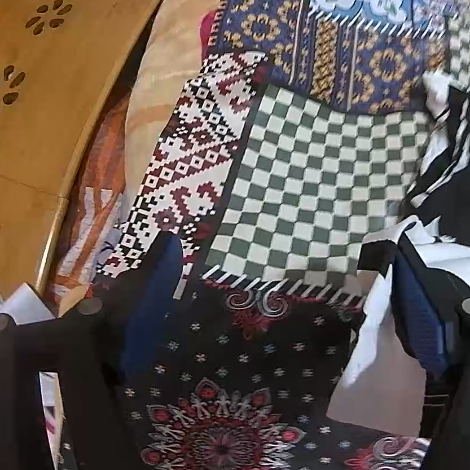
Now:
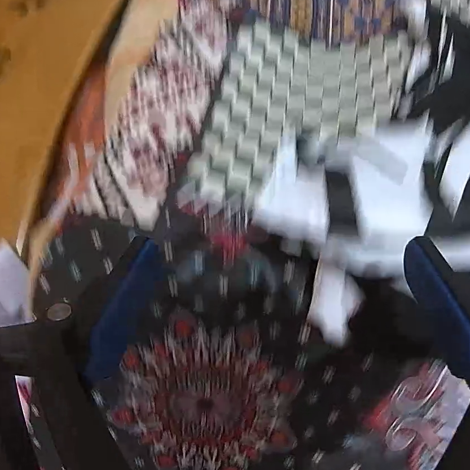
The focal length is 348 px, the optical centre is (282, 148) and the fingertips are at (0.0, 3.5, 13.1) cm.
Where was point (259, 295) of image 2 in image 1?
[273, 366]
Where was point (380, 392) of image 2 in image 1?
[365, 444]
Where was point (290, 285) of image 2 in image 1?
[299, 358]
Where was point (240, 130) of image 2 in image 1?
[259, 202]
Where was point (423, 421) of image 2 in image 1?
[398, 466]
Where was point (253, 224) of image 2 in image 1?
[271, 301]
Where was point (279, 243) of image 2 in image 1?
[293, 320]
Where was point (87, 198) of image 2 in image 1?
[113, 260]
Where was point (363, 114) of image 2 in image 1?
[376, 194]
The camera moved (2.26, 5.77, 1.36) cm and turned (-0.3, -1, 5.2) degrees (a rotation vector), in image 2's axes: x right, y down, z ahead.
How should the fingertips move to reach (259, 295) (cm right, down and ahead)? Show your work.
In image 1: (273, 366)
Lens distortion: too large to triangulate
Depth by eye: about 18.0 cm
Right of the camera: about -1.2 cm
Down from the camera: about 8.2 cm
Offset = (right, down, depth) - fingertips = (-1.2, 8.2, 18.0) - (0.0, 3.5, 13.1) = (-1.2, 4.7, 4.9) cm
Would the fingertips close on that exact spot? no
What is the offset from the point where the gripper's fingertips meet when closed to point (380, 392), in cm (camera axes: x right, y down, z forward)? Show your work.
In image 1: (365, 444)
Lens distortion: too large to triangulate
Depth by eye: about 15.1 cm
Right of the camera: about 5.4 cm
Down from the camera: about 13.4 cm
Offset = (right, down, depth) - fingertips = (5.4, 13.4, 15.1) - (0.0, 3.5, 13.1) = (5.4, 9.9, 2.0) cm
Would the fingertips close on that exact spot? no
